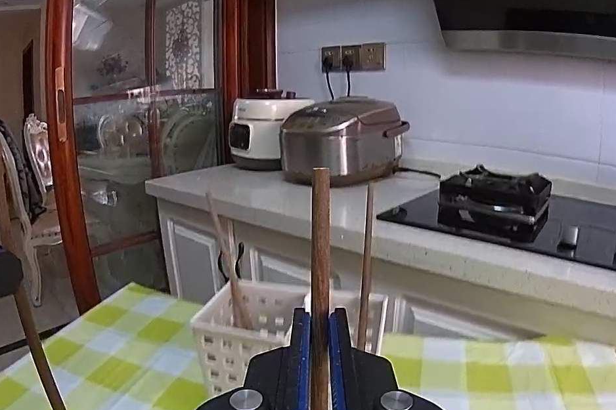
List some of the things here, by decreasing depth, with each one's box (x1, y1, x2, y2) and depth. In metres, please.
- white chair: [23, 113, 56, 210]; 2.609 m
- white rice cooker: [229, 92, 315, 171]; 1.178 m
- silver rice cooker: [280, 96, 410, 186]; 0.974 m
- white plastic basket: [190, 281, 387, 396]; 0.305 m

